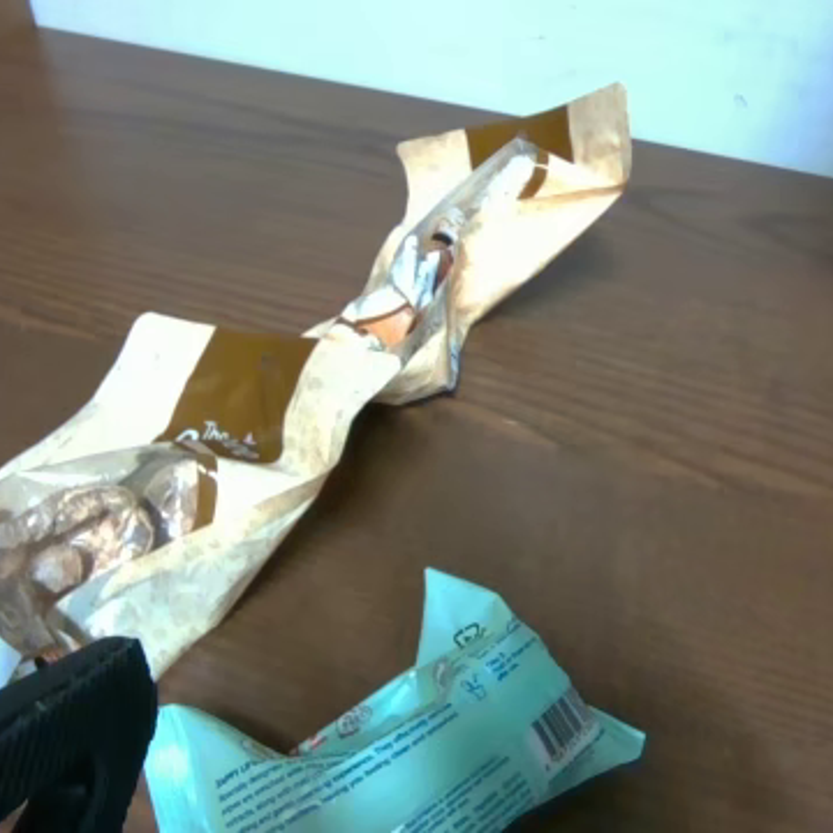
Gripper-to-teal pack at pixel (x=473, y=739) alignment offset, please. I need it in millimetres. Answer in a sentence.
For the TCP to aim directly at the teal pack at pixel (x=473, y=739), the required in-plane correction is 8 millimeters left and 82 millimeters down.
What forward advance puts the fingertips level with the teal pack at pixel (x=473, y=739)? I need it in millimetres. Answer in a sentence.
The approach depth from the fingertips to the teal pack at pixel (x=473, y=739) is about 62 millimeters.
